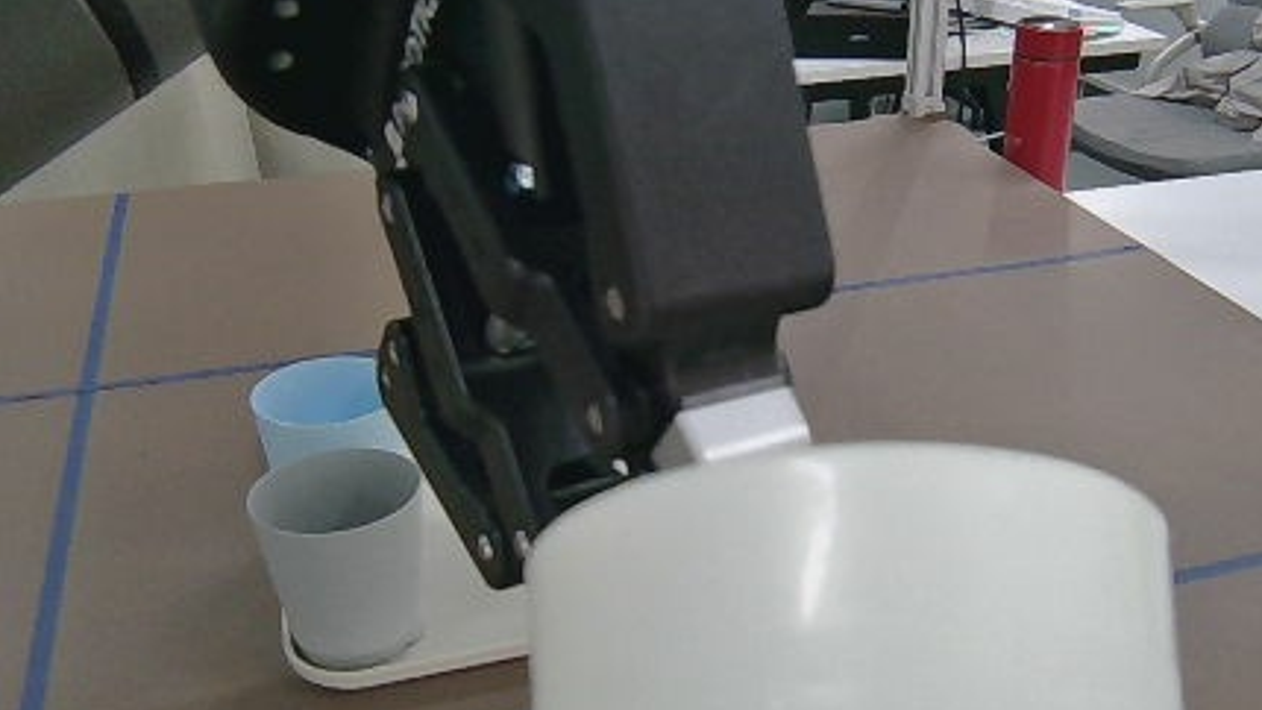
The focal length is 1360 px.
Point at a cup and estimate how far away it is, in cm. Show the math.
Location: (347, 629)
Opposite edges: (320, 453), (389, 659)
Apparent size = sqrt((389 - 320)^2 + (659 - 453)^2) = 217 px
Actual size ≈ 10.2 cm
Distance from the camera = focal length * actual size / apparent size = 1360 * 10.2 / 217 = 63.9 cm
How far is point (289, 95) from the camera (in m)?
0.255
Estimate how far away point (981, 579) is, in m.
0.147
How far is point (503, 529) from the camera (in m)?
0.267
